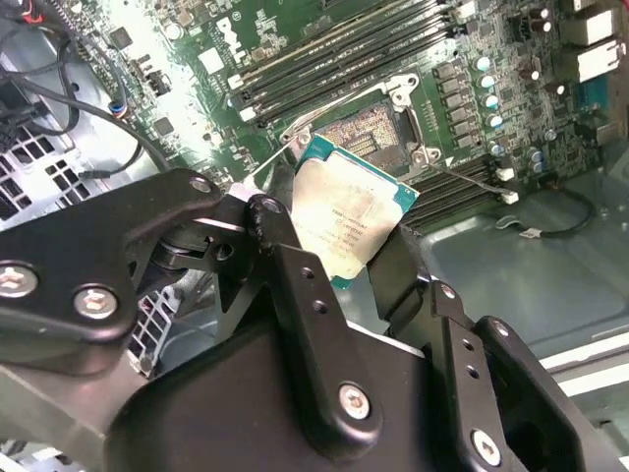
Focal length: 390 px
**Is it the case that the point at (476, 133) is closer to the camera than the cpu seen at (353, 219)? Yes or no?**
no

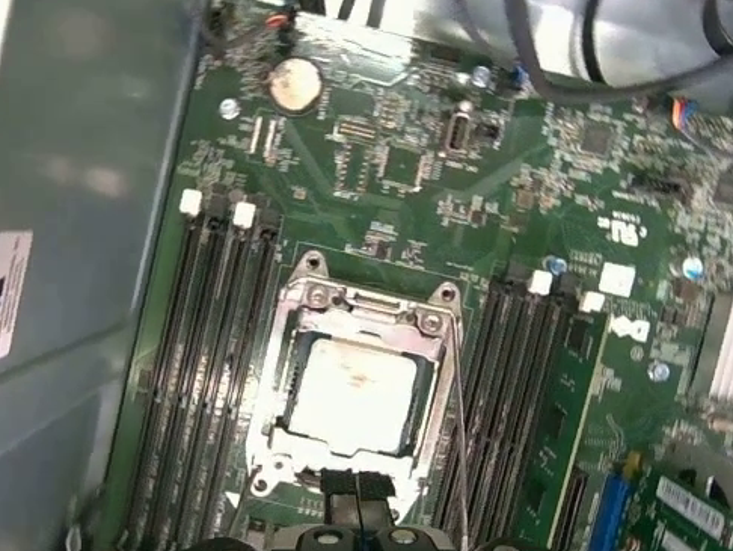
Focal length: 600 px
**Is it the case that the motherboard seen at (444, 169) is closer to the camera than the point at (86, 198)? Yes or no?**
no

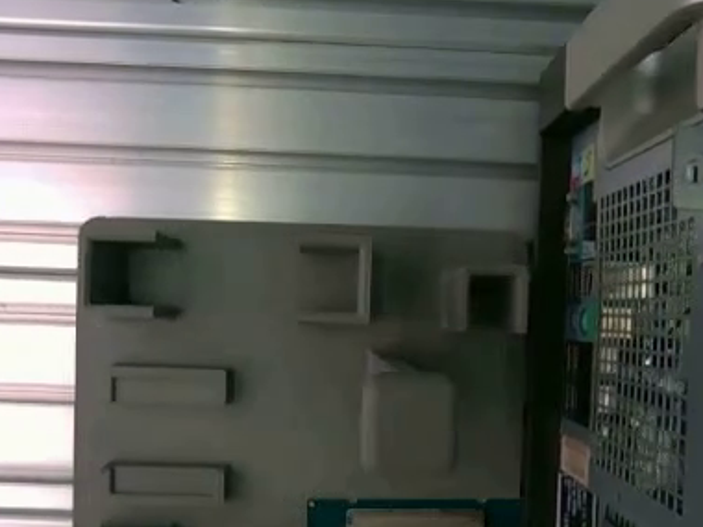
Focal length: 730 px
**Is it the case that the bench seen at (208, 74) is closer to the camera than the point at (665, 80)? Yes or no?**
no

